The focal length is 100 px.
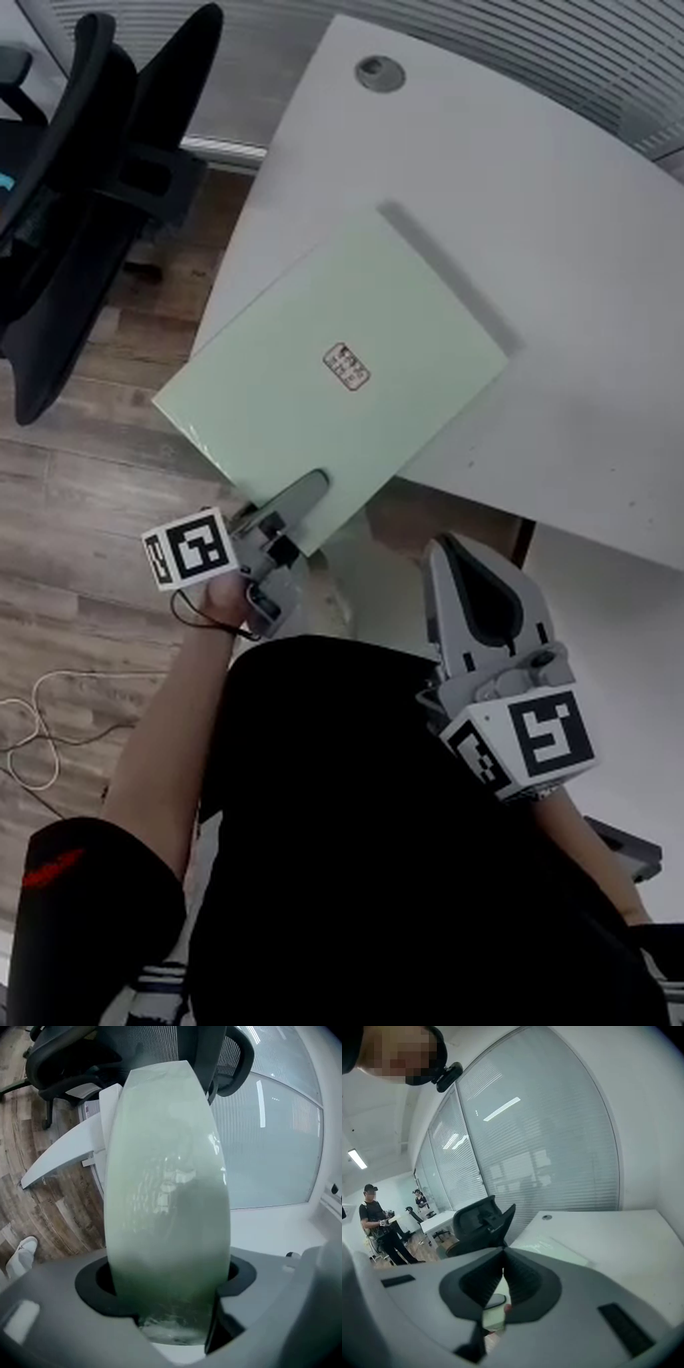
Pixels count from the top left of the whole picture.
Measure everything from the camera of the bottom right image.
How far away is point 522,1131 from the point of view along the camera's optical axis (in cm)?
61.8

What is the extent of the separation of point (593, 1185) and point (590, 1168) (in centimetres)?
10.5

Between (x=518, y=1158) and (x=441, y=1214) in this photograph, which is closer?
(x=518, y=1158)

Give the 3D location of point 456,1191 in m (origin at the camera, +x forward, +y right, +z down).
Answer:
(1.315, -0.811, -0.083)

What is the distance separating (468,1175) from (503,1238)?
77.0 cm

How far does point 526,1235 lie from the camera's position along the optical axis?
1.709ft

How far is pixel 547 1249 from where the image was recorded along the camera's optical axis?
356 millimetres

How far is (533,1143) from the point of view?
0.619 m

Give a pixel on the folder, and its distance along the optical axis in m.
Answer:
(547, 1247), 0.371 m

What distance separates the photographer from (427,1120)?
1.170 metres

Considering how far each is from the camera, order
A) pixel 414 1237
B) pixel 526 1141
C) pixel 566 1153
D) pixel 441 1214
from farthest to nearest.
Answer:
pixel 414 1237 > pixel 441 1214 > pixel 526 1141 > pixel 566 1153

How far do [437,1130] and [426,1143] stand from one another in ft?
2.193

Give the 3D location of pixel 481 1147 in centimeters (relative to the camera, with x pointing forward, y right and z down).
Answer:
(83.4, -27.7, -45.0)

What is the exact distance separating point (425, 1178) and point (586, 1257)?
123.69 inches

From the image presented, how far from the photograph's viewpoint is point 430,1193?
2.117 metres

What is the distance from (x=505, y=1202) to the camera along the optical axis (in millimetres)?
929

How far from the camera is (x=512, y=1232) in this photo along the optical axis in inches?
40.16

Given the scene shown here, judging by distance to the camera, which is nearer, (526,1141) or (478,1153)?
(526,1141)
